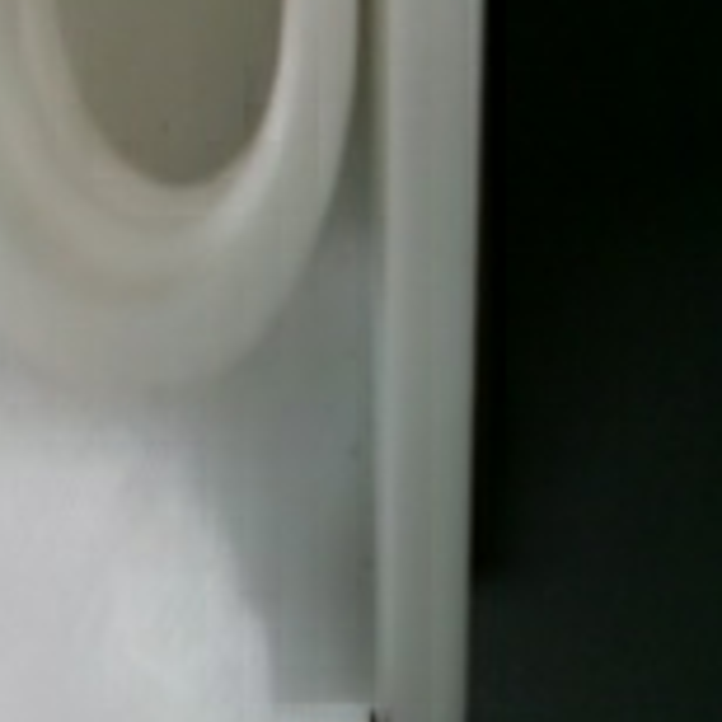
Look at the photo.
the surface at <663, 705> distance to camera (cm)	11.7
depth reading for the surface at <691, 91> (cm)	10.0
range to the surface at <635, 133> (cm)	10.1
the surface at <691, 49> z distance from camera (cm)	9.9
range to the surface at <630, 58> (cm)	9.9
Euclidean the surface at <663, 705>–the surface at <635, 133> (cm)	5.2
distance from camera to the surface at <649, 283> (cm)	10.4
